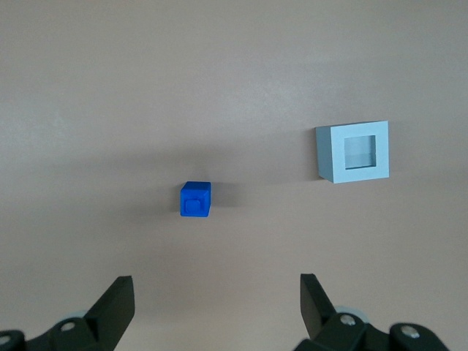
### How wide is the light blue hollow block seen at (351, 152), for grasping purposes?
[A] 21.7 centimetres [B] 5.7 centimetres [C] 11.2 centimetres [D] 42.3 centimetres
[C]

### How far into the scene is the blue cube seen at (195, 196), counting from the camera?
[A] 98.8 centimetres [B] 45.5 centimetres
[B]

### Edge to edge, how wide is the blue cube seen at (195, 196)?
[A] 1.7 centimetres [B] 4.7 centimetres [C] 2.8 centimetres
[B]

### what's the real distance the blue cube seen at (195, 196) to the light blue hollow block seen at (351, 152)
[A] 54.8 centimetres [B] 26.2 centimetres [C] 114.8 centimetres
[B]

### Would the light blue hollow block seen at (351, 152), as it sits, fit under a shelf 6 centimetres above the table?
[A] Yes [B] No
[B]

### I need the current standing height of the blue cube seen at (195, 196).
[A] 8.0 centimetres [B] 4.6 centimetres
[A]

